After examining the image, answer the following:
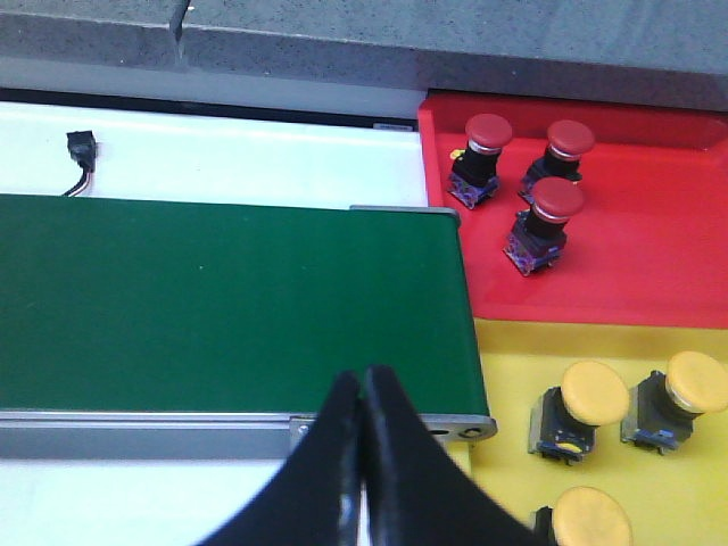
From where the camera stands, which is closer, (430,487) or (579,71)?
(430,487)

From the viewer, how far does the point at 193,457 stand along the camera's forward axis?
1.132ft

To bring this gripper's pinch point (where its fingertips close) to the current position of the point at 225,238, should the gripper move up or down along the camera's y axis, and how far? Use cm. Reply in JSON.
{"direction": "up", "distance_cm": 4.6}

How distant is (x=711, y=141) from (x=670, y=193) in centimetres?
8.8

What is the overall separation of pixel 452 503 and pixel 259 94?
0.513 m

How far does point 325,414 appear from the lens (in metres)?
0.092

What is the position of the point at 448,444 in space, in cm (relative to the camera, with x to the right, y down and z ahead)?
(5.3, 11.0, 33.5)

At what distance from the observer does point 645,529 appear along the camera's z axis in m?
0.342

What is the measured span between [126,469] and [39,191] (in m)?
0.255

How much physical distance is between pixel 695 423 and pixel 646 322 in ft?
0.245

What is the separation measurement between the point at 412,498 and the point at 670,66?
53.8cm

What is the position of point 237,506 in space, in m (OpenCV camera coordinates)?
(-0.073, 0.146, 0.333)

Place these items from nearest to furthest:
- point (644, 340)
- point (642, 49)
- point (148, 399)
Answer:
point (148, 399) < point (644, 340) < point (642, 49)

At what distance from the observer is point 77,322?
321mm

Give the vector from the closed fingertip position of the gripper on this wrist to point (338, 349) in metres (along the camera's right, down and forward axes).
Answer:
(-0.016, 0.020, 0.209)

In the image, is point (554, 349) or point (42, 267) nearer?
point (42, 267)

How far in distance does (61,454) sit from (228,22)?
348 millimetres

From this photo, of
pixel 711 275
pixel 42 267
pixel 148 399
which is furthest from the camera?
pixel 711 275

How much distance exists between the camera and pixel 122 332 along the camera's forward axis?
1.048ft

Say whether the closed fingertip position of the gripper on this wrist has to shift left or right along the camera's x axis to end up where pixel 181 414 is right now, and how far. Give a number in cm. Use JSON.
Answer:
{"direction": "left", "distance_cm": 9.7}

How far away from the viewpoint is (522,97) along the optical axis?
0.524 meters

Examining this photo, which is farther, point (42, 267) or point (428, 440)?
point (42, 267)

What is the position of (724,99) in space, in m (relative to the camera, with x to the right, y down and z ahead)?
(0.332, -0.147, 0.516)

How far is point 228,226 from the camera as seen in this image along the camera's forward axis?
14.68 inches

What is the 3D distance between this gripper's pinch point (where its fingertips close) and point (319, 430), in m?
0.031

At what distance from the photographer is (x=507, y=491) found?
0.349 meters

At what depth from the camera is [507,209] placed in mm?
497
